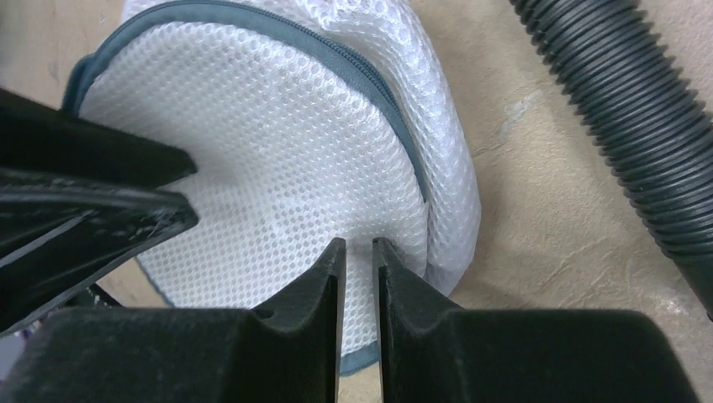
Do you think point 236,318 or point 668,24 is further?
point 668,24

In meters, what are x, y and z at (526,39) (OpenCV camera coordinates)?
(0.054, -0.056, 0.119)

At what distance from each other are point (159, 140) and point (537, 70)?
151 millimetres

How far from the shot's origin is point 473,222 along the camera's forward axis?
0.419ft

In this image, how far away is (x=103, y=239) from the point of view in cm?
12.8

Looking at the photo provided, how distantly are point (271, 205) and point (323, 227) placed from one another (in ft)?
0.085

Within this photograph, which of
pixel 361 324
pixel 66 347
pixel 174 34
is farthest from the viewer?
pixel 361 324

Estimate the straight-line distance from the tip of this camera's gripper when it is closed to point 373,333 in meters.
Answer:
0.038

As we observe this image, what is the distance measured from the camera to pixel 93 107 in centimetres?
14.5

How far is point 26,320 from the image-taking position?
0.127 metres

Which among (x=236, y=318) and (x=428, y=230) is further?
(x=428, y=230)

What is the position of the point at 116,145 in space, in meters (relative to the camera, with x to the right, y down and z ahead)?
(-0.101, -0.025, 0.148)

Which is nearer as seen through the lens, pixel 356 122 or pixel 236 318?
pixel 236 318

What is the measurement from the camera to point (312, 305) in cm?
8.0

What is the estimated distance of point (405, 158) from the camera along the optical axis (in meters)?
0.121

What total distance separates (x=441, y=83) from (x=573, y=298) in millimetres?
90

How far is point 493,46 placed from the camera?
0.407ft

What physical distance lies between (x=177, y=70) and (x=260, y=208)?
6.3 cm

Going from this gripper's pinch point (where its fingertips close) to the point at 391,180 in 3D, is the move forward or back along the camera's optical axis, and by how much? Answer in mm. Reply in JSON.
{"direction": "back", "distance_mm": 25}

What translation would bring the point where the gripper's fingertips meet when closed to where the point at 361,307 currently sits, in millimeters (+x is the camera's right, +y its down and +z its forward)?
(1, 27, 3)

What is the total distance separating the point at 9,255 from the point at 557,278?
185mm

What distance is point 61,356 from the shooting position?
32 mm

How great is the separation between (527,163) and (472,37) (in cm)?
4.8

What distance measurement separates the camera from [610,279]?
0.123 m

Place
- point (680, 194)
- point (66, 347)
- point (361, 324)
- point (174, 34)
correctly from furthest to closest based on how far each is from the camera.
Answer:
point (361, 324) > point (174, 34) > point (680, 194) > point (66, 347)

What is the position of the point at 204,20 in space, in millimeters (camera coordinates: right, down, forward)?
(-52, -61, 118)

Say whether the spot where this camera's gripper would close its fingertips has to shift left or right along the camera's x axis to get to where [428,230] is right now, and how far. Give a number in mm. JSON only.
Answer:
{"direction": "right", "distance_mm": 25}
